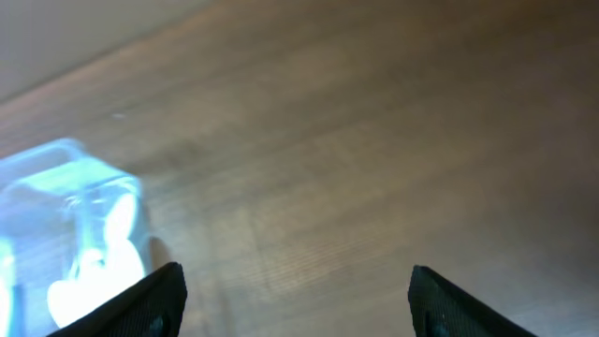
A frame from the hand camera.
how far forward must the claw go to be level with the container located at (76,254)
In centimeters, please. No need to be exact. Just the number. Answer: 21
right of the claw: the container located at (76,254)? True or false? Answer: False.
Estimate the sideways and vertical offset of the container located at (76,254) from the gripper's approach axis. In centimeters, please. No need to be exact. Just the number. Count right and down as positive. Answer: (-26, 17)
